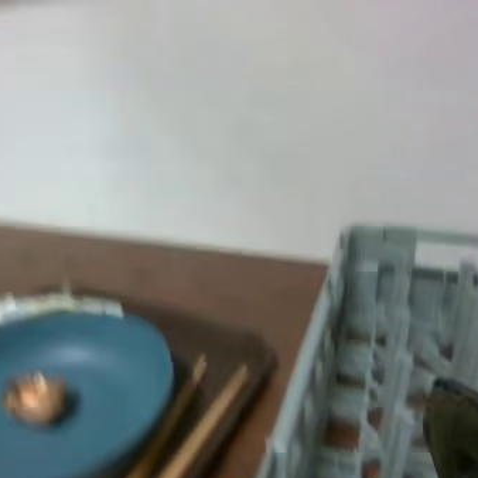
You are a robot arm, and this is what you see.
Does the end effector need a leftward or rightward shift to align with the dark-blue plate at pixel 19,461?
To line up with the dark-blue plate at pixel 19,461, the gripper must shift left.
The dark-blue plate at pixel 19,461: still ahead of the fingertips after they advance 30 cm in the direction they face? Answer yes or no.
No
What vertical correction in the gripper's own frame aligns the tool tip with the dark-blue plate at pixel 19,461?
The up/down offset of the dark-blue plate at pixel 19,461 from the tool axis, in the tool frame, is 20.3 cm down.
